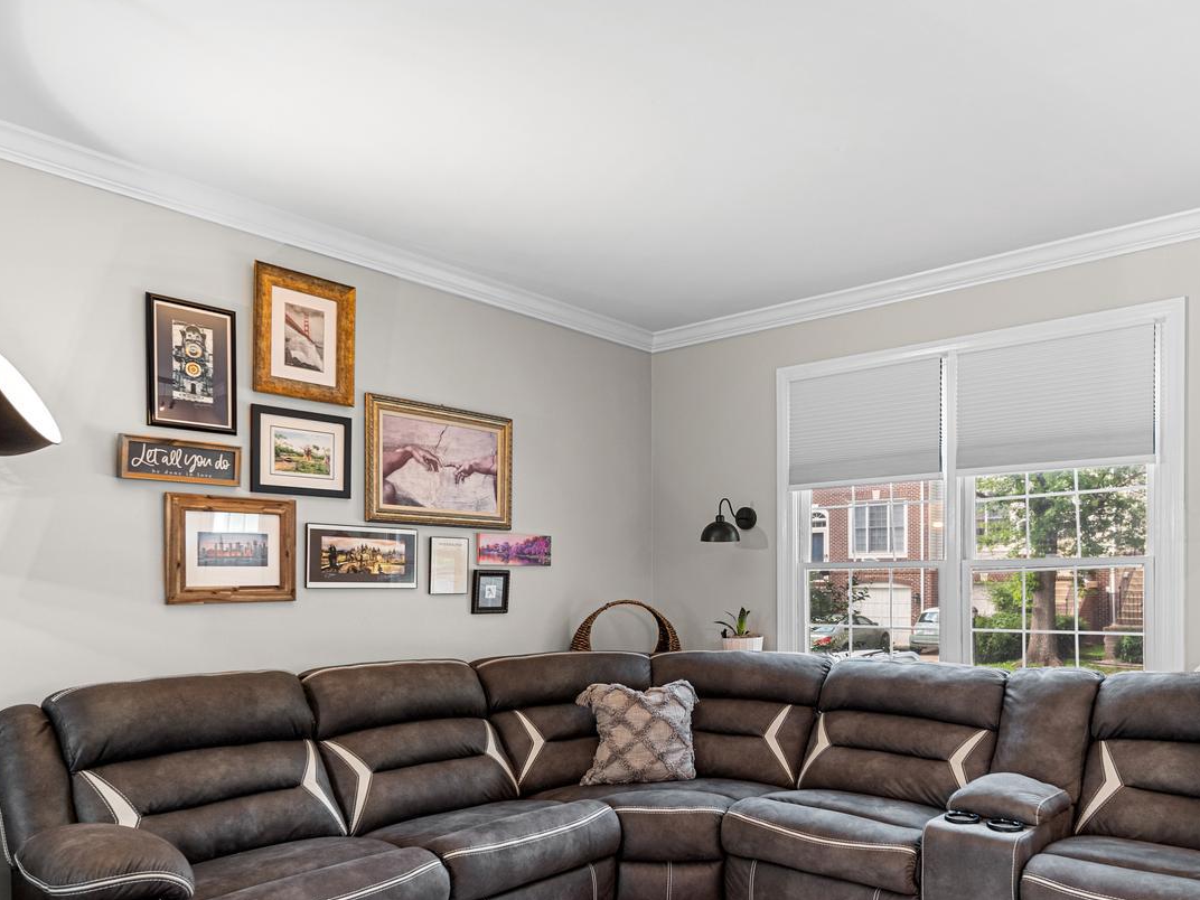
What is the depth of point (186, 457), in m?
3.183
